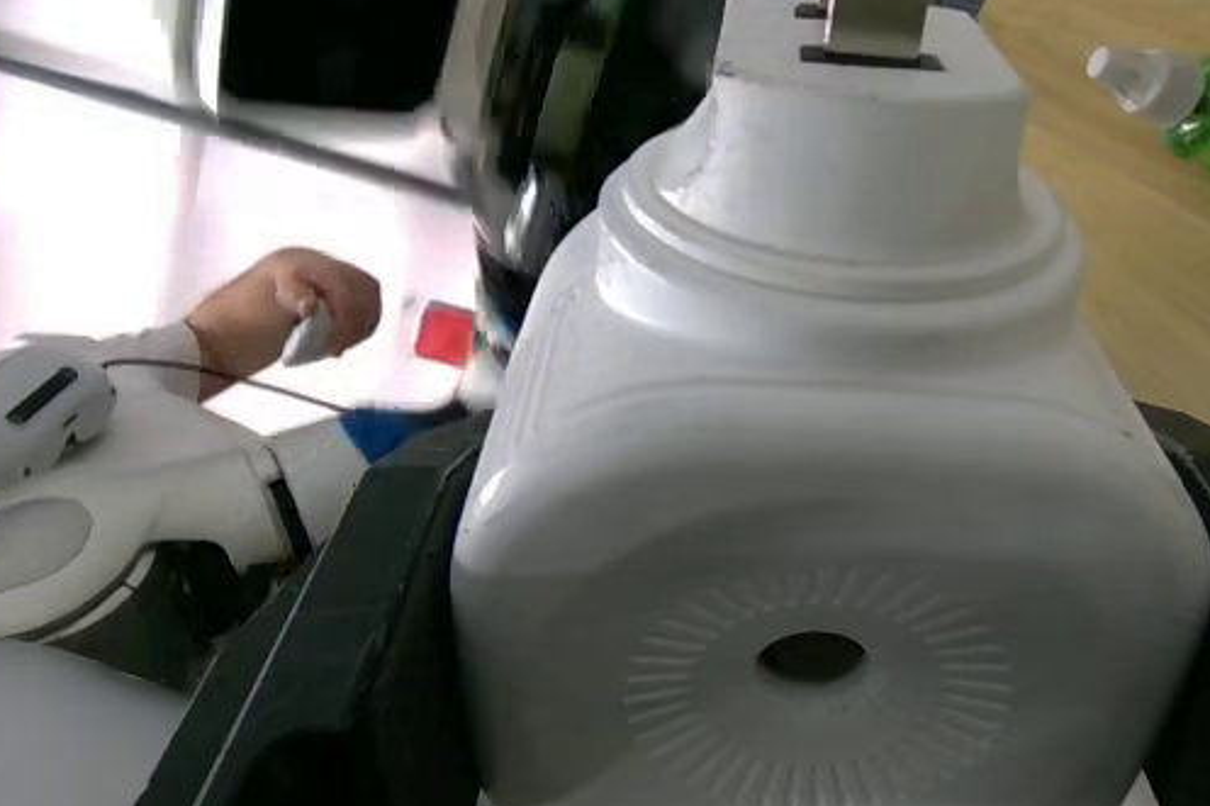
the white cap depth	36.2 centimeters
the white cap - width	2.5 centimeters
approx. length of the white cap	4.6 centimeters
